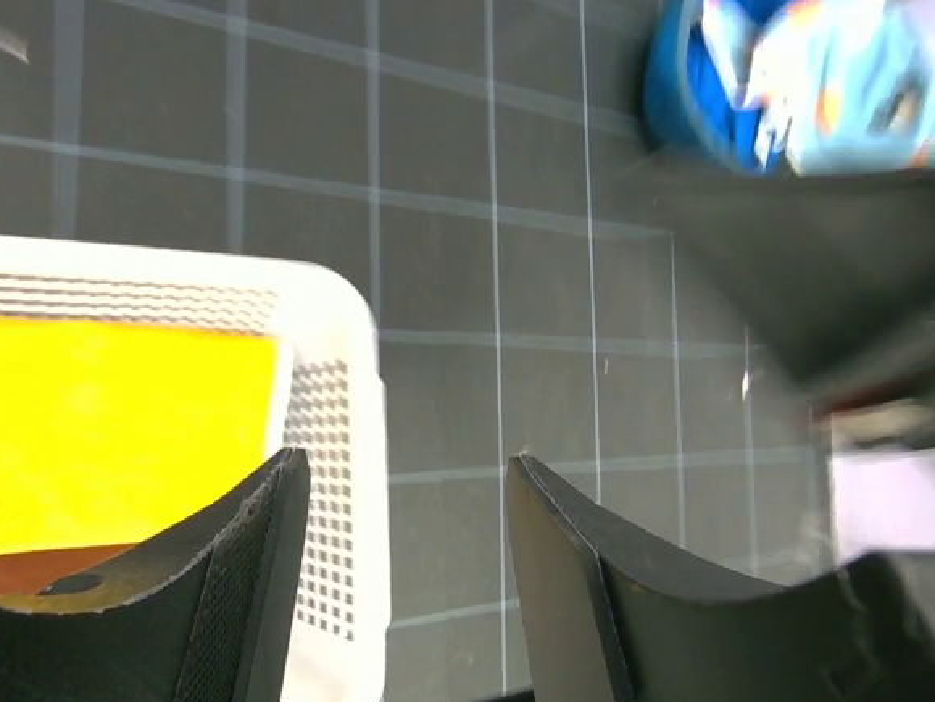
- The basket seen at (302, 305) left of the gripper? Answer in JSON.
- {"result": true}
